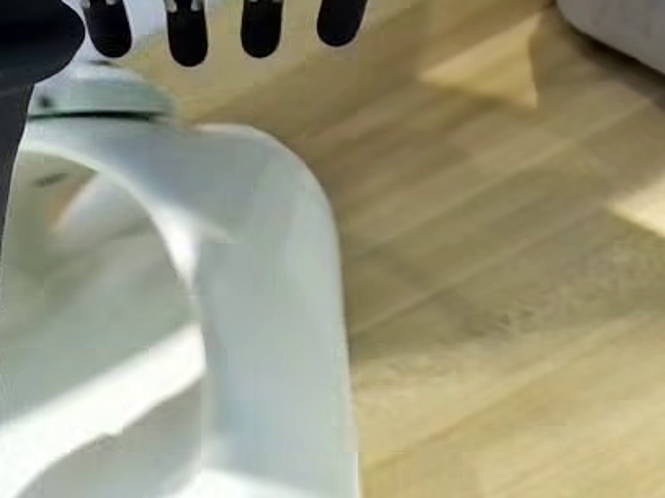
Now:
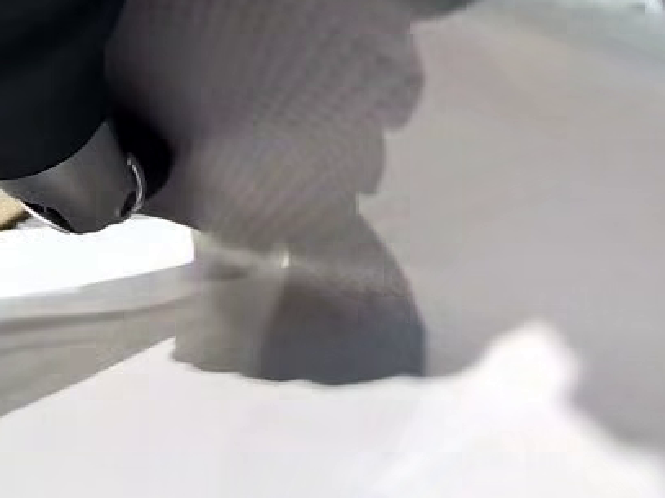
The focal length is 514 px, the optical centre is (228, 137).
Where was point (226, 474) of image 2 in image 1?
out of view
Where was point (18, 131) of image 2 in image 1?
on the gripper
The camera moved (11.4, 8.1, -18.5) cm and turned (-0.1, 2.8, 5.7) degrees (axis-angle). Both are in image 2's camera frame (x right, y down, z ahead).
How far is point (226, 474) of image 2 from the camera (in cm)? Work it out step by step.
Same point in image 1: out of view, so can't triangulate
Estimated depth ≈ 8.3 cm
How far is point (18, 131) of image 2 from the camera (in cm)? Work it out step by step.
Same point in image 1: it moves with the camera, so can't triangulate
Estimated depth ≈ 7.5 cm
